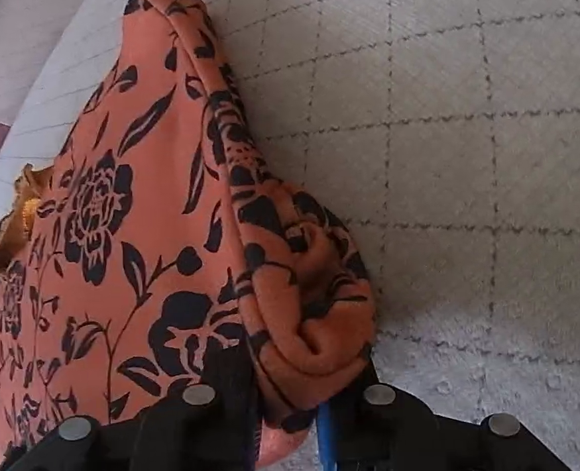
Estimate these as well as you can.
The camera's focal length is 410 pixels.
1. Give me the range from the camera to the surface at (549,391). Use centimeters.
Around 9.3 cm.
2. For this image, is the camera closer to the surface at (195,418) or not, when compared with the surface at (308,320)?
yes
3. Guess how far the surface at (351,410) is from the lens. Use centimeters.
Roughly 8.5 cm from the viewpoint.
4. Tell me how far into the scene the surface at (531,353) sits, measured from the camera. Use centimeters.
Maybe 9.9 cm.
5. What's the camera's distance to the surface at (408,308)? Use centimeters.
Maybe 12.5 cm.
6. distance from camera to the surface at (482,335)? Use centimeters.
Its depth is about 10.9 cm.
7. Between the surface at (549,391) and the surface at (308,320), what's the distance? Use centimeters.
Just about 7.4 cm.
